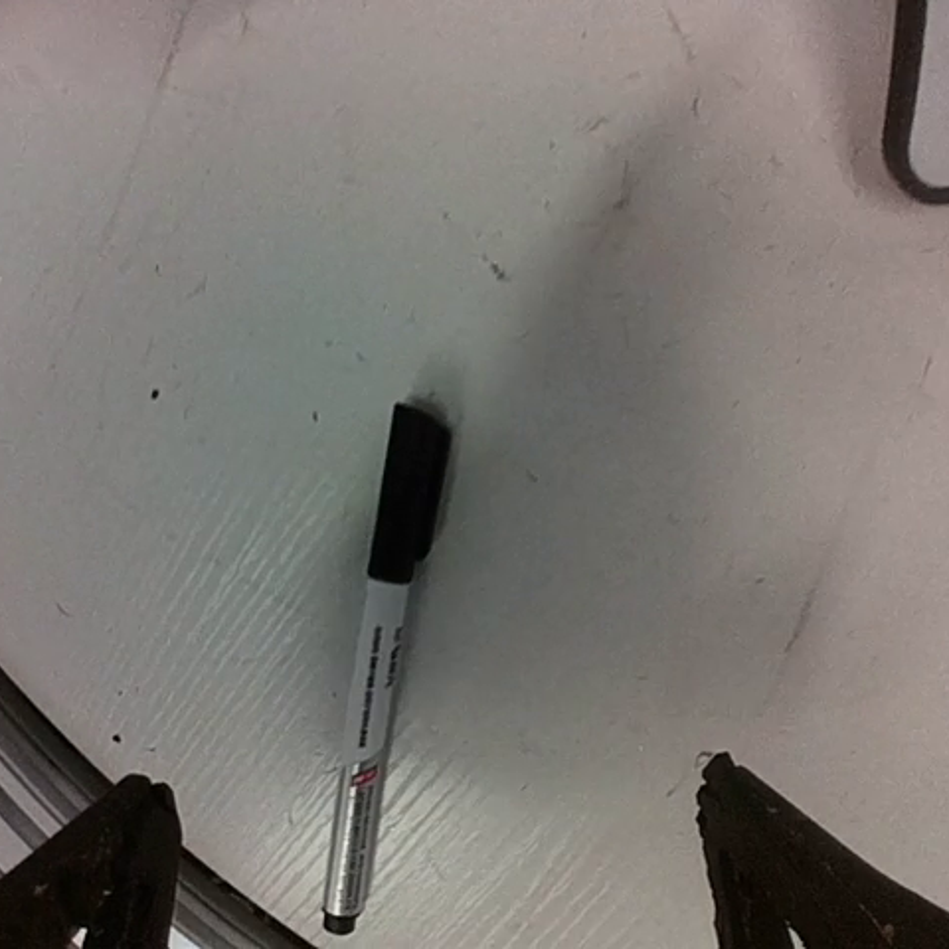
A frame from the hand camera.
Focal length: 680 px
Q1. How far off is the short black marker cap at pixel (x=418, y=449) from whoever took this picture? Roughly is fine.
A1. Roughly 6 inches.

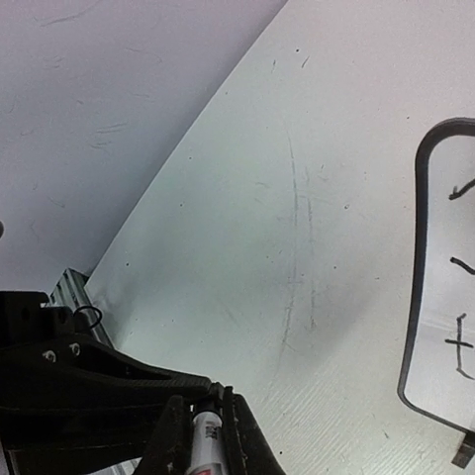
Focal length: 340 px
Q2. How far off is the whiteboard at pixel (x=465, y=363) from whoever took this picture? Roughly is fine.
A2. Roughly 6 inches.

